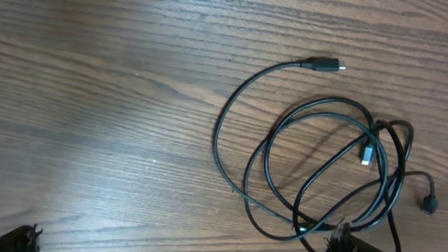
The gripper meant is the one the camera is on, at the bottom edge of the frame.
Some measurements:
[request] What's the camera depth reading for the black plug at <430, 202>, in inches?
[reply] 14.4 inches
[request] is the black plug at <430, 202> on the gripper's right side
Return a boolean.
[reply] true
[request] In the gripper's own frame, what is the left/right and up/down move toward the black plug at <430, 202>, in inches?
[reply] 11.8 inches right; 6.2 inches down
